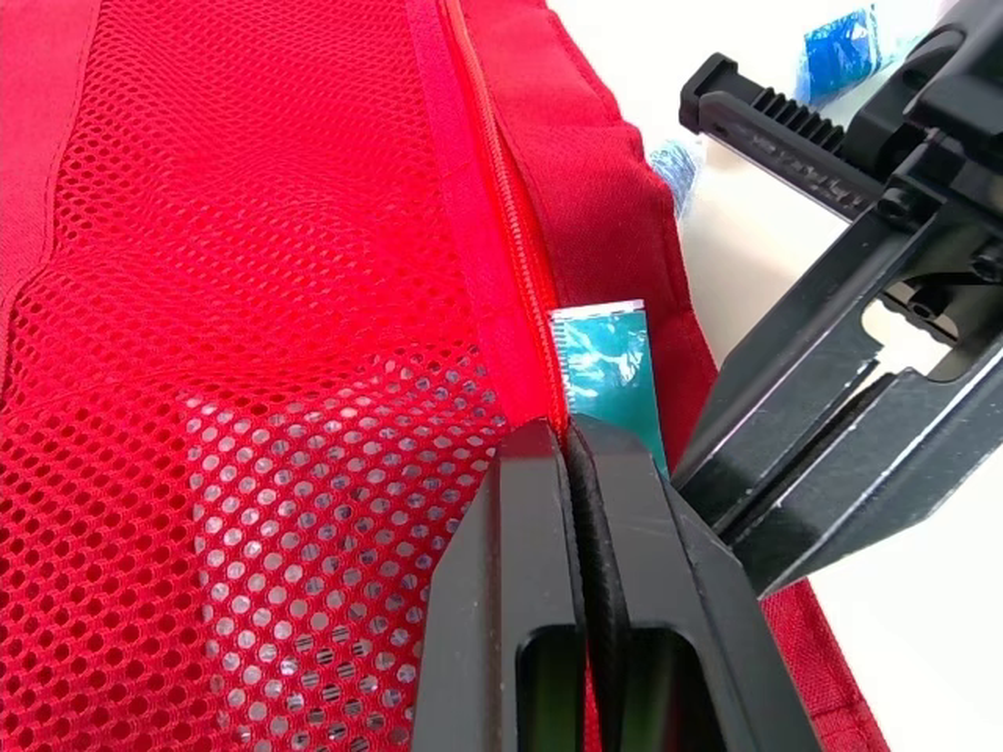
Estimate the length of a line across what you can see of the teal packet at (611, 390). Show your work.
Real size ~ 1.6 cm
Edges: (566, 397), (653, 385)
Size in pixels = sqrt((653 - 566)**2 + (397 - 385)**2) = 88 px
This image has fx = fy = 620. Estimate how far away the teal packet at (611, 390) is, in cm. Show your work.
Depth = focal length * real size / size in pixels = 620 * 1.6 / 88 = 11.3 cm
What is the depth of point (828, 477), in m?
0.082
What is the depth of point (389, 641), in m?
0.100
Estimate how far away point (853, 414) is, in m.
0.085
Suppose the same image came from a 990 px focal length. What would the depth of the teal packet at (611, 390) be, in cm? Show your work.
Depth = focal length * real size / size in pixels = 990 * 1.6 / 88 = 18.0 cm
